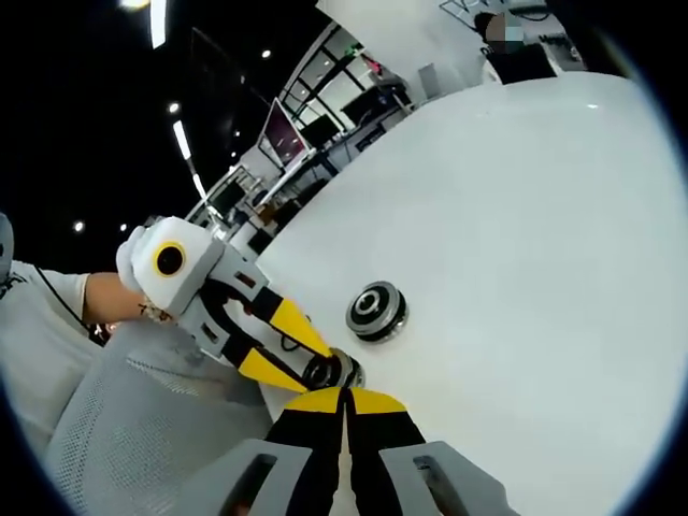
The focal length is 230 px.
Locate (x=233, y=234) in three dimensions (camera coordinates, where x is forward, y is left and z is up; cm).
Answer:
(347.2, 190.1, 67.8)

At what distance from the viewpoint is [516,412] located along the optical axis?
0.066m

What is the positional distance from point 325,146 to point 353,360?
283.3 centimetres

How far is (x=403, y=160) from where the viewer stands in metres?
0.384

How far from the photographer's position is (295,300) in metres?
0.275

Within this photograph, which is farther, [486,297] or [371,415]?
[486,297]

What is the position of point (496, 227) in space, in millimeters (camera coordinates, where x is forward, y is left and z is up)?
(144, -115, 37)

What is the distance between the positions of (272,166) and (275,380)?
5699 mm

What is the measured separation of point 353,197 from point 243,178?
5.371m

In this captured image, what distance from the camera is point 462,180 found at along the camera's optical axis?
21.4 centimetres

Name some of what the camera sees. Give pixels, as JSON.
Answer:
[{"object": "black rubber ring", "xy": [314, 372]}]

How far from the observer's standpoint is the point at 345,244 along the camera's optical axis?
0.949 ft

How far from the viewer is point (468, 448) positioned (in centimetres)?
7.0

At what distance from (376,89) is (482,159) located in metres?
3.181

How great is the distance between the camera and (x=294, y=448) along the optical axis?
50mm

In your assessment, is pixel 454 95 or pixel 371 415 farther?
pixel 454 95

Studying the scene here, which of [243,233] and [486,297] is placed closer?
[486,297]

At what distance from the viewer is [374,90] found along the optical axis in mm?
2317
